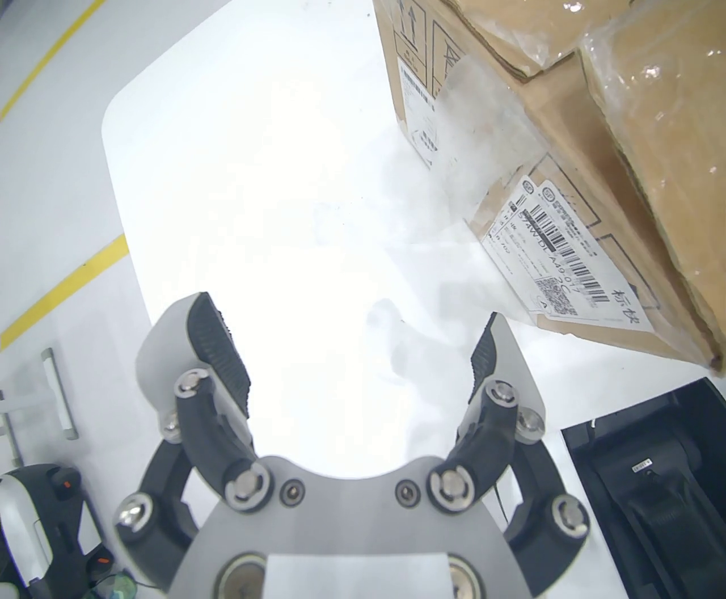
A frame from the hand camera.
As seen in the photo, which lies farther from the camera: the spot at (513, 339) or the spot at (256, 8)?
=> the spot at (256, 8)
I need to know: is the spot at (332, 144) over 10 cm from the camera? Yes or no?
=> yes
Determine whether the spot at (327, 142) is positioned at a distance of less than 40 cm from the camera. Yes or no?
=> yes
